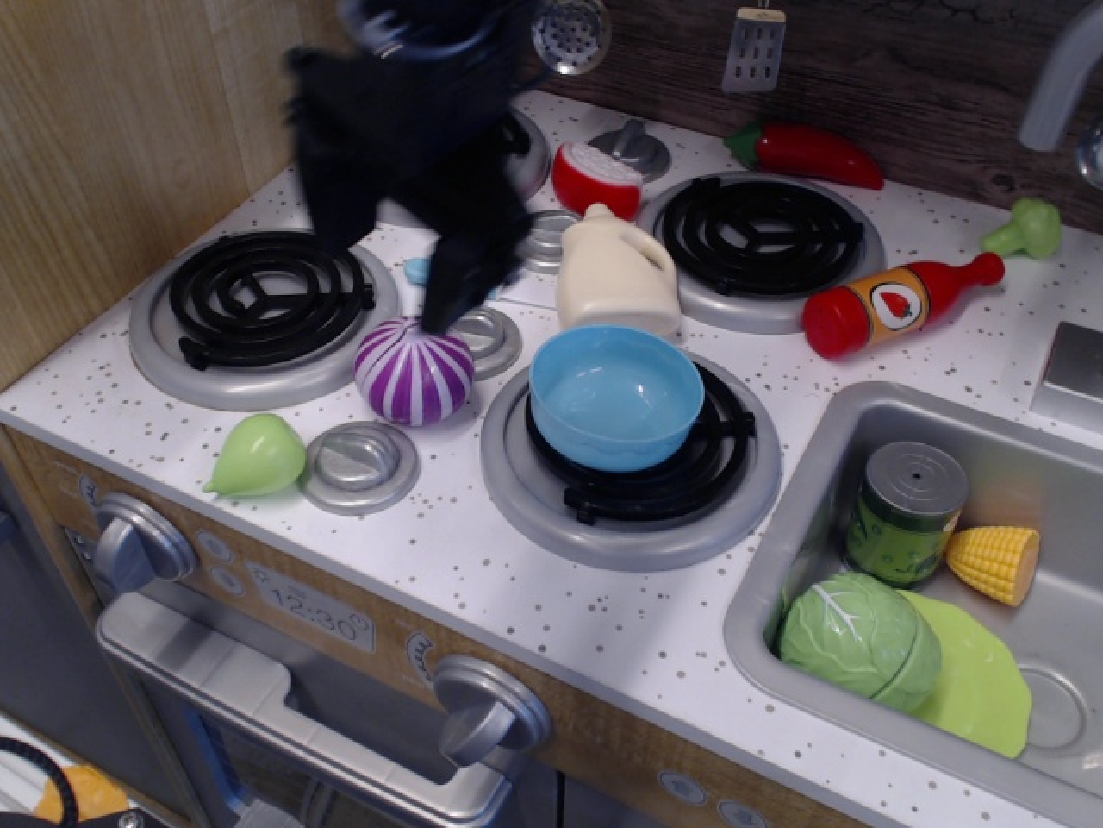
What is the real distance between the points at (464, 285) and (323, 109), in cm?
7.5
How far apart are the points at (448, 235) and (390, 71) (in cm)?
5.5
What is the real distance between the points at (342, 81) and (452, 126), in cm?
4.7
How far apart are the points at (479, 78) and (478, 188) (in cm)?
3.2
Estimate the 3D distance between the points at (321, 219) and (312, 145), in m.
0.032
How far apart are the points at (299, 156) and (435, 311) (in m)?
0.068
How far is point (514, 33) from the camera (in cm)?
30.6
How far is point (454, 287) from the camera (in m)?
0.332
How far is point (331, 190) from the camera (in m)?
0.355
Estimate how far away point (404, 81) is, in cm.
29.2
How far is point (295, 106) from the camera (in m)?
0.349
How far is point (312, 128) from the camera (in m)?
0.339
